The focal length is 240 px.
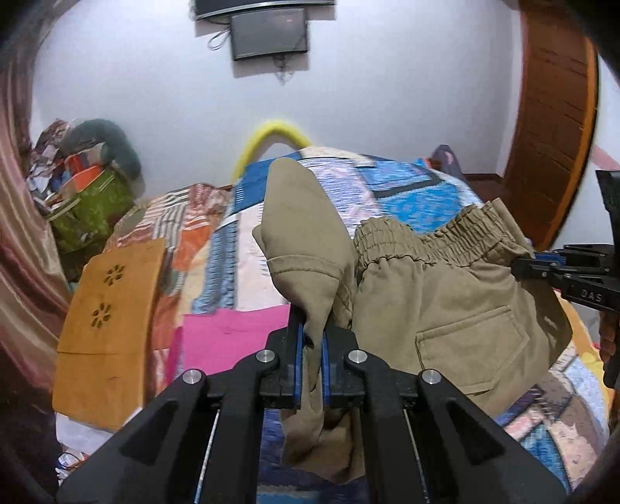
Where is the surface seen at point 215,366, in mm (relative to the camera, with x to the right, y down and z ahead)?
(-132, 162, 283)

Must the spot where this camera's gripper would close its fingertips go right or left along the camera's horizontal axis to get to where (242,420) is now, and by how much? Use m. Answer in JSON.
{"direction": "left", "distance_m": 0.017}

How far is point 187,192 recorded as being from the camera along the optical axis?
2.603ft

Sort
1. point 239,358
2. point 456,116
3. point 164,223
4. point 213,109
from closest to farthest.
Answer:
point 239,358 → point 164,223 → point 213,109 → point 456,116

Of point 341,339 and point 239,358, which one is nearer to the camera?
point 341,339

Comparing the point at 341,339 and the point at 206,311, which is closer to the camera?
the point at 341,339

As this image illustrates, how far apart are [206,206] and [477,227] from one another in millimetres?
806

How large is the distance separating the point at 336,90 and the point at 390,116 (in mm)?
412

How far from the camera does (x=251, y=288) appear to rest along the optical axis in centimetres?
42.8

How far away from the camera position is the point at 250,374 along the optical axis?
0.215 feet

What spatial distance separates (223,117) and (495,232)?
138.6 cm

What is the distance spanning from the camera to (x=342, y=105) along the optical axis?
1236 millimetres

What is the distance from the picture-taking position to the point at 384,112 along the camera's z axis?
130.3cm

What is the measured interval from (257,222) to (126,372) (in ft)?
1.424

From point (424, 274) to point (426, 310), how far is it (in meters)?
0.034

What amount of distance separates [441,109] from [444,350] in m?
1.827

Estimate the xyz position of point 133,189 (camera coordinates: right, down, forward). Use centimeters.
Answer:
(-119.8, -40.8, 123.7)

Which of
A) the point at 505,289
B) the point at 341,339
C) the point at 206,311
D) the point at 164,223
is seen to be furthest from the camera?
the point at 164,223

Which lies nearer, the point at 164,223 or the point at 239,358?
the point at 239,358

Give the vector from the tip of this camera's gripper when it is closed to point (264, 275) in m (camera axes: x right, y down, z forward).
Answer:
(-0.088, 0.013, 0.312)

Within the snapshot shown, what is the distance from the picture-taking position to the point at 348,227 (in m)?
0.496

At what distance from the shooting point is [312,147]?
721mm

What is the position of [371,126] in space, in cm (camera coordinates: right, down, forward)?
(39.2, -79.9, 135.7)

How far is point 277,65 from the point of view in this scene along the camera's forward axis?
1.003 meters

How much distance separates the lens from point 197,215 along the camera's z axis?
0.753 m

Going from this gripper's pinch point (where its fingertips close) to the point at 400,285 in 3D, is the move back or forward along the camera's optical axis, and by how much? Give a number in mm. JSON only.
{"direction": "forward", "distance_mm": 24}

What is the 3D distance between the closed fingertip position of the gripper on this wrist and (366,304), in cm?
4.1
